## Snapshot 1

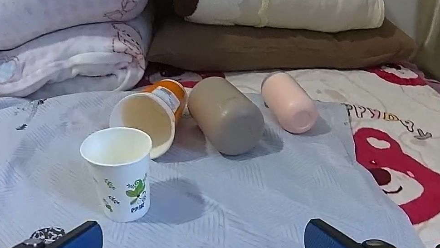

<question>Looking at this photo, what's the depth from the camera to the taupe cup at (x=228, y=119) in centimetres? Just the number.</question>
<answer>40.6</answer>
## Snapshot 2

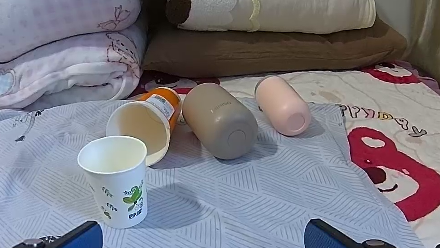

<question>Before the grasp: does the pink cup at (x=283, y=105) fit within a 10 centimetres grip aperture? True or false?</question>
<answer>True.</answer>
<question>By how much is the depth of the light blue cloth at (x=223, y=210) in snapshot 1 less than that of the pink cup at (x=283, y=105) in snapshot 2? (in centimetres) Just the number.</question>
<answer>11.7</answer>
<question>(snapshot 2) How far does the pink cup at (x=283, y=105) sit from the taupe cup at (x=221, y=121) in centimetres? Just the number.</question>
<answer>11.4</answer>
